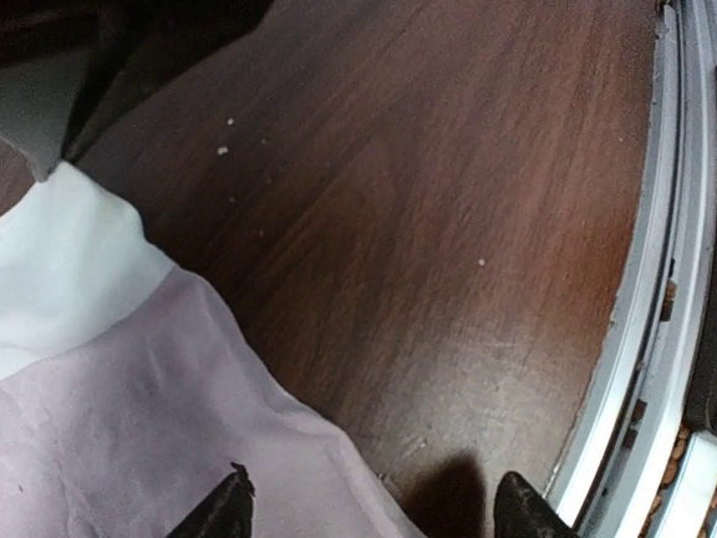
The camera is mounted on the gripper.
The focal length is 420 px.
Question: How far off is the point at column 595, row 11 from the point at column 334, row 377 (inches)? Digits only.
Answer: 8.2

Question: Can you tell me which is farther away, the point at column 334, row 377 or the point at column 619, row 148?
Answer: point at column 619, row 148

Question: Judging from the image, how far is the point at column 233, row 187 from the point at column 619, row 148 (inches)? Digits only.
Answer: 5.6

